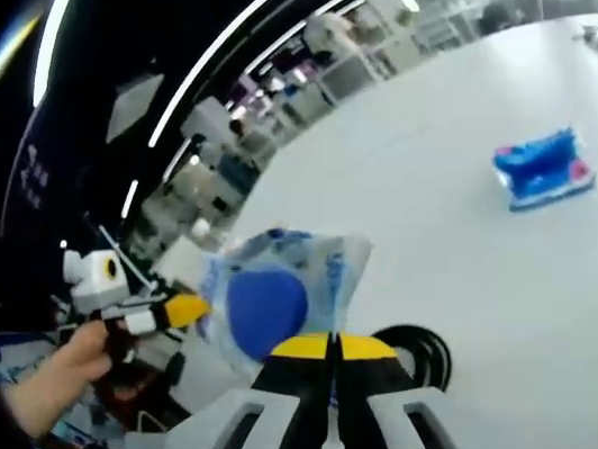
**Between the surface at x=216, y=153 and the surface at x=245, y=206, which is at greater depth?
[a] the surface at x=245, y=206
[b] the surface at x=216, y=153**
b

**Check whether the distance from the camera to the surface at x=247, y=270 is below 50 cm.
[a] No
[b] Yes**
b

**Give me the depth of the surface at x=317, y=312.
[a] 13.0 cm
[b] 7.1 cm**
a

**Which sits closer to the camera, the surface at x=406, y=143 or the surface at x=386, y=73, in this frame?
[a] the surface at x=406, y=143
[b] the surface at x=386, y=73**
a

